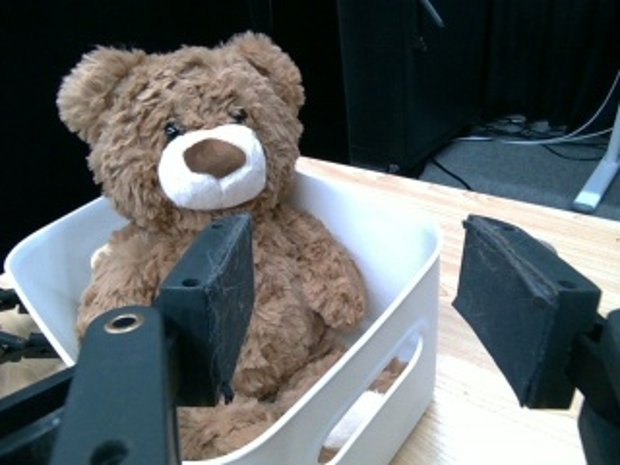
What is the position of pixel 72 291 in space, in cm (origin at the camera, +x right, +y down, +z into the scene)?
(-18.6, 4.6, 33.5)

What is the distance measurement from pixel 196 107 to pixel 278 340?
148 mm

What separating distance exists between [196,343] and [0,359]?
378 mm

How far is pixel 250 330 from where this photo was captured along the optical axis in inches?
10.22

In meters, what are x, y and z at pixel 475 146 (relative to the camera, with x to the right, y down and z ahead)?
(0.758, -0.395, 1.900)

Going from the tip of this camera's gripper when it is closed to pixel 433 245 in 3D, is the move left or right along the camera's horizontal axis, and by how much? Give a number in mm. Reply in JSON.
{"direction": "right", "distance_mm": 55}

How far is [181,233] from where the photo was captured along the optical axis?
268 mm

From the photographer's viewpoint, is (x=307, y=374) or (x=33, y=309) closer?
(x=33, y=309)

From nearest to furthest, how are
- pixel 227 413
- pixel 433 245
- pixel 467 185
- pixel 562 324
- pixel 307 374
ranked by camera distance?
pixel 562 324 → pixel 433 245 → pixel 227 413 → pixel 307 374 → pixel 467 185

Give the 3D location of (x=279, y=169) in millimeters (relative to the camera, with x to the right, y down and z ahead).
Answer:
(-19, -40, 272)

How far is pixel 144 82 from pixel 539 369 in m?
0.252

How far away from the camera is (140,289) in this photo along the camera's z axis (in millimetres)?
268

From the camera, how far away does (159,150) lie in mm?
242

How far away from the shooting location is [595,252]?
388mm

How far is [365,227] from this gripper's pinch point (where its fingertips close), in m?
0.170

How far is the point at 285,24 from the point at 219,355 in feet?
4.700

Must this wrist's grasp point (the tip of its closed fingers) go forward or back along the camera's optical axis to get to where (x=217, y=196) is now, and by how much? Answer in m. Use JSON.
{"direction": "forward", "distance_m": 0.131}

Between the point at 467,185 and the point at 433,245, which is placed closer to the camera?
the point at 433,245

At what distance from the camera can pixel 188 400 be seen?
0.077 metres

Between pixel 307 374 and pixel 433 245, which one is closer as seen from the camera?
pixel 433 245

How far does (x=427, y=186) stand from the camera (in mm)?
535

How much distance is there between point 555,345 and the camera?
7.2 centimetres

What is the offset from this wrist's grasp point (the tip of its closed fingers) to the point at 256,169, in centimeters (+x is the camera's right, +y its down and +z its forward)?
(-4.3, -4.3, 13.3)

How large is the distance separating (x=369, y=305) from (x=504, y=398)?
11.5 centimetres

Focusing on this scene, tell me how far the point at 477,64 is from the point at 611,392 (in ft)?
6.665

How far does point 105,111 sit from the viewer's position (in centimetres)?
25.5

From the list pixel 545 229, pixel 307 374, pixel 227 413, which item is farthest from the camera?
pixel 545 229
